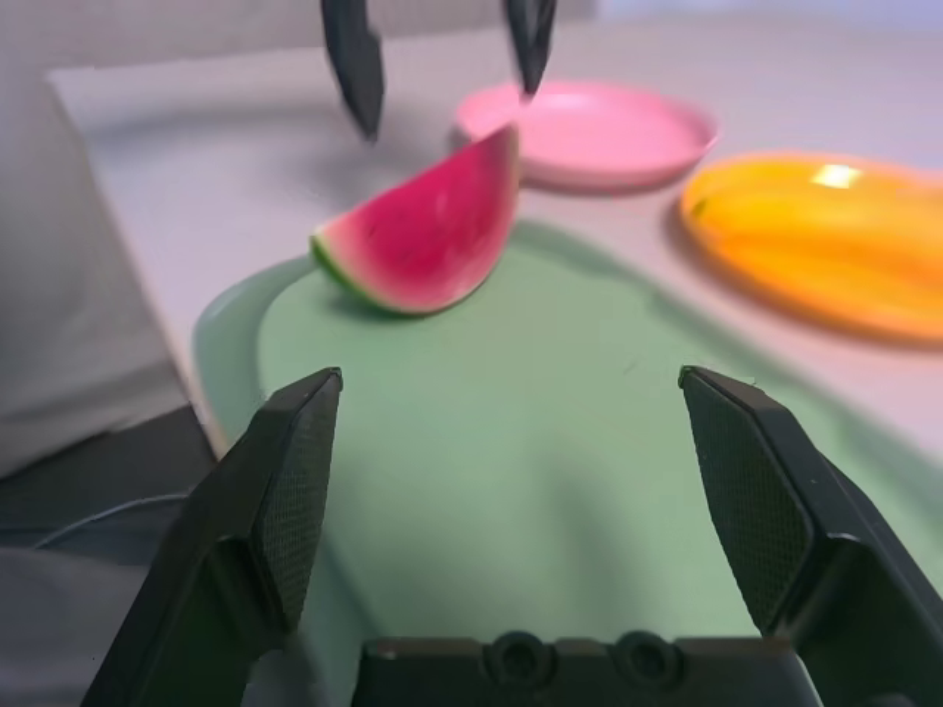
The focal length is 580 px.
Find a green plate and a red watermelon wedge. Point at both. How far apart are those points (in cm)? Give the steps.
Green plate: pixel (516, 479), depth ≈ 19.0 cm
Red watermelon wedge: pixel (414, 249), depth ≈ 23.6 cm
Offset across the image ≈ 9.1 cm
Depth offset = 23.6 - 19.0 = 4.6 cm
Total distance = sqrt(offset across the image^2 + depth offset^2) = sqrt(9.1^2 + 4.6^2) = 10.2 cm
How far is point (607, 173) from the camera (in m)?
0.342
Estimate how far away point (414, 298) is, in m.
0.242
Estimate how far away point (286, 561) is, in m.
0.088
